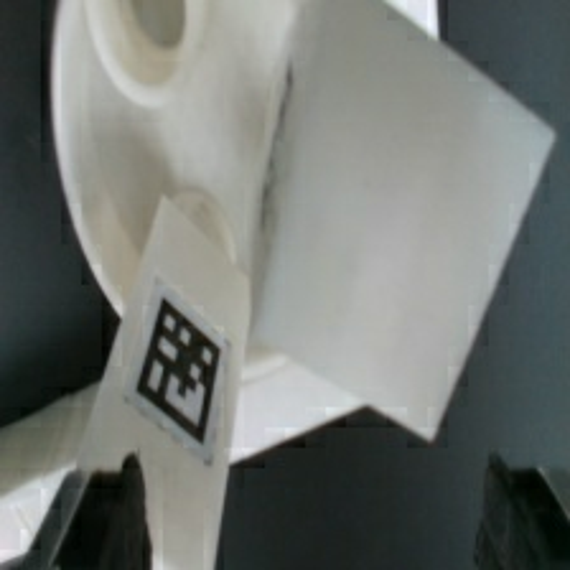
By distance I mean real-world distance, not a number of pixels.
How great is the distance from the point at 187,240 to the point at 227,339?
23 millimetres

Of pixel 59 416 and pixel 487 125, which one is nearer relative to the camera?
pixel 487 125

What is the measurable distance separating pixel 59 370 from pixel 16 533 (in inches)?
1.64

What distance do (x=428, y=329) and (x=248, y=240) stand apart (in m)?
0.099

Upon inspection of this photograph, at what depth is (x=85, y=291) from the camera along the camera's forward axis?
0.576 ft

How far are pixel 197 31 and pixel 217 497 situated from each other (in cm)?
7.8

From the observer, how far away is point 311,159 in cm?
6.5

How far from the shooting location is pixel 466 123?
0.062 metres

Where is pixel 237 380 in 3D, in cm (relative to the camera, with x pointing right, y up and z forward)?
(-1.6, -1.7, 12.5)

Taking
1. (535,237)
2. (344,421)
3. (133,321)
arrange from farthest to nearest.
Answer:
(344,421) → (535,237) → (133,321)

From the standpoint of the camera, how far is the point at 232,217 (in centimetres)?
15.8

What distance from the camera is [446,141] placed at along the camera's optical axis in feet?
0.206

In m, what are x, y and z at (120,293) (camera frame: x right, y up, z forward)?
(-0.059, -0.003, 0.141)

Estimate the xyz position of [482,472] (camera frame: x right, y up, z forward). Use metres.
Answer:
(0.105, -0.058, 0.219)

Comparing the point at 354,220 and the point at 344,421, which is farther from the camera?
the point at 344,421

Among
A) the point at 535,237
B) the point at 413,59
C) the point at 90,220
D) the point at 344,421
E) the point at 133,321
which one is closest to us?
the point at 413,59

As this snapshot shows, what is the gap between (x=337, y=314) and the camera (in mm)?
70

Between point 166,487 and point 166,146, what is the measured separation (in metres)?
0.076

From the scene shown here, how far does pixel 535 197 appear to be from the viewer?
171mm

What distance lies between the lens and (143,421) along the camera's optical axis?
102 mm

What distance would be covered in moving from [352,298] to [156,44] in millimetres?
101

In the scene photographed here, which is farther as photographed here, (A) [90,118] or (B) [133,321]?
(A) [90,118]

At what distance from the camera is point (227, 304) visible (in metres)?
0.133
